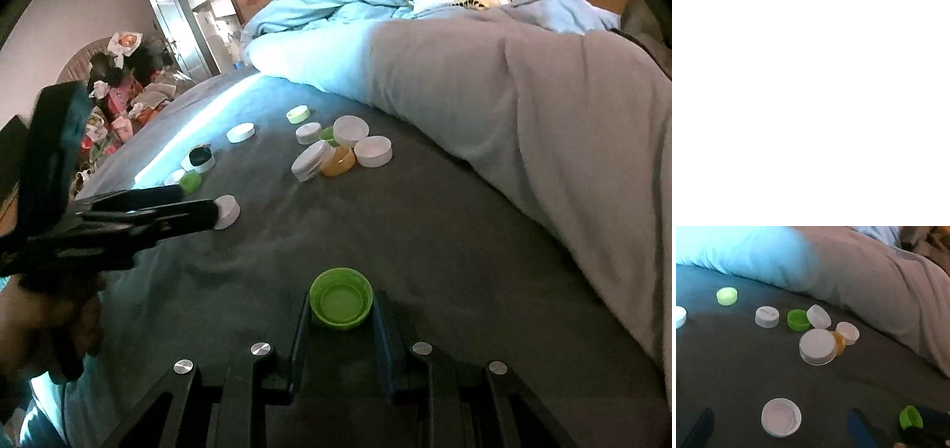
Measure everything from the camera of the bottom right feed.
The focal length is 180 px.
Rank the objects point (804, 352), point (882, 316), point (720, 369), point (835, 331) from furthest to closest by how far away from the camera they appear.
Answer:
point (882, 316) > point (835, 331) > point (804, 352) > point (720, 369)

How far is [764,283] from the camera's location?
287 millimetres

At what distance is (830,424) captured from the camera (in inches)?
5.38

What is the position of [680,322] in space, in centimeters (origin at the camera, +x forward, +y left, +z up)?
(17.0, 15.3, 2.1)

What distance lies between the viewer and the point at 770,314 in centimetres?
21.1

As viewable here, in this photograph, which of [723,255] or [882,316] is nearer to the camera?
[882,316]

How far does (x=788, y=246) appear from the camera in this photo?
0.795ft

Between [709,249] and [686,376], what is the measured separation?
0.25 m

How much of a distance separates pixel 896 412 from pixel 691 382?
200mm

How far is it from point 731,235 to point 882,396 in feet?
1.07

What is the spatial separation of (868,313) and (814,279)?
89mm

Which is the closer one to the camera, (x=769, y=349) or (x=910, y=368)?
(x=769, y=349)

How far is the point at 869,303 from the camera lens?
23.6cm

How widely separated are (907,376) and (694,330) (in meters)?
0.26

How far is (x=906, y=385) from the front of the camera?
191mm

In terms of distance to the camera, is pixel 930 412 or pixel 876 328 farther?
pixel 876 328

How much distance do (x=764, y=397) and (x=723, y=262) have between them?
25.4 centimetres

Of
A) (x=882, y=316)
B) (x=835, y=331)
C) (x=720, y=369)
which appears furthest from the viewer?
(x=882, y=316)

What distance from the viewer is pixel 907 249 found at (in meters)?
0.46

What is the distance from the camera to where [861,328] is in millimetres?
245

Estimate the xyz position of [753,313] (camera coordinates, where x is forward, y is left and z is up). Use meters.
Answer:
(0.221, 0.075, 0.032)

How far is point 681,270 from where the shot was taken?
0.891ft

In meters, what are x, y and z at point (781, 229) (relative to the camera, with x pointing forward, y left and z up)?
(0.248, 0.042, 0.174)
